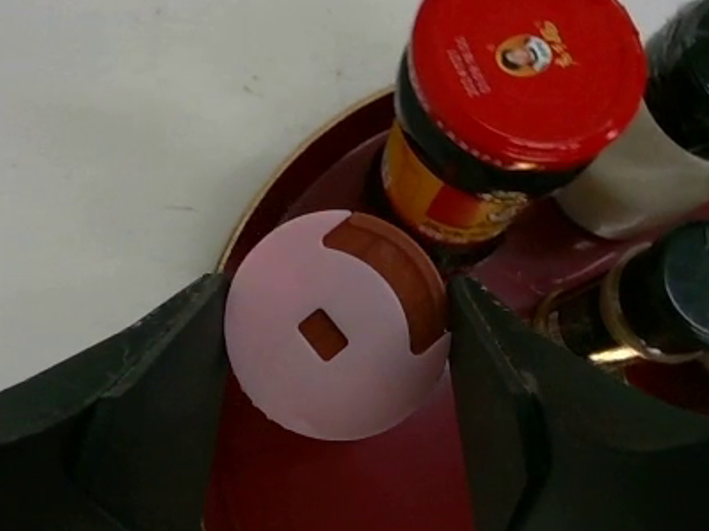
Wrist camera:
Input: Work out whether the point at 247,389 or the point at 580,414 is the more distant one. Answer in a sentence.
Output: The point at 247,389 is the farther one.
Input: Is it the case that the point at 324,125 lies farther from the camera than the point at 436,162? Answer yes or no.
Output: yes
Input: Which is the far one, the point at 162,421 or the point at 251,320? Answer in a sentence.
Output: The point at 251,320 is farther.
